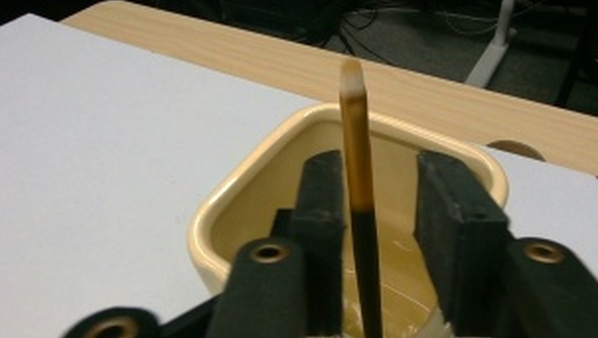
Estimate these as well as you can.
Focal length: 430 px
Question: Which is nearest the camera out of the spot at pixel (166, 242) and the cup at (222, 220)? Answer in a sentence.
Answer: That's the cup at (222, 220).

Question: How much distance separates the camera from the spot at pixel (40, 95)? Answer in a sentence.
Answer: That's 40.1 cm.

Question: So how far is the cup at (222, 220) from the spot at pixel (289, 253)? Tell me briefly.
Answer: About 7.2 cm.

